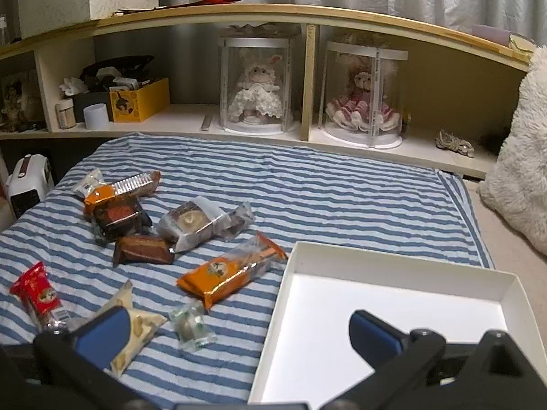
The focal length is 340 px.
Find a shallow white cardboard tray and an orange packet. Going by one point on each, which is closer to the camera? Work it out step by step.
Shallow white cardboard tray: pixel (308, 361), depth ≈ 33.8 cm
Orange packet: pixel (230, 272), depth ≈ 40.8 cm
Comparison: 33.8 < 40.8
Closer to the camera: shallow white cardboard tray
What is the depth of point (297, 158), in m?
0.654
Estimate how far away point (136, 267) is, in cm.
43.7
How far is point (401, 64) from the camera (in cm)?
61.0
